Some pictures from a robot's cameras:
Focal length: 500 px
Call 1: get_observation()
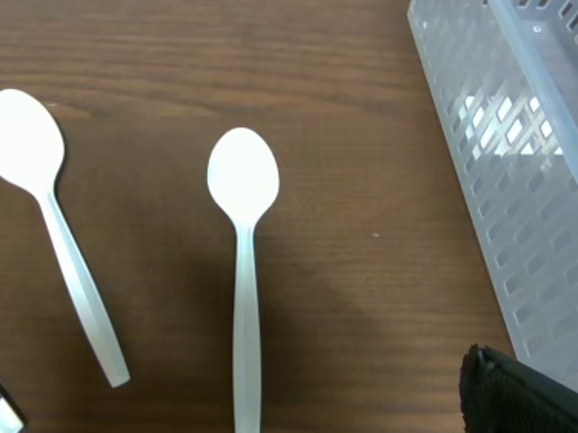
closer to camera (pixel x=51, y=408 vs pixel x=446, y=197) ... pixel x=51, y=408
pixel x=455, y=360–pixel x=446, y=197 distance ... 0.09 metres
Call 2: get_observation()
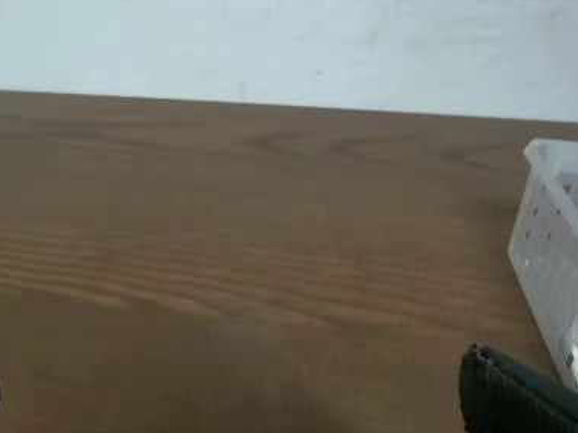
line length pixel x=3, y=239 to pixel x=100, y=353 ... 0.15 metres
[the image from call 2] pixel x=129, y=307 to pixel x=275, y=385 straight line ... 0.11 metres
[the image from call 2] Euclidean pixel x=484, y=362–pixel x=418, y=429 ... 0.21 metres
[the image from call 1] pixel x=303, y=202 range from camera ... 0.26 metres
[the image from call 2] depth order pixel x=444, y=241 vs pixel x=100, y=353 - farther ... pixel x=444, y=241
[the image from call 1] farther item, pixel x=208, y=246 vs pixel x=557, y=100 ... pixel x=208, y=246
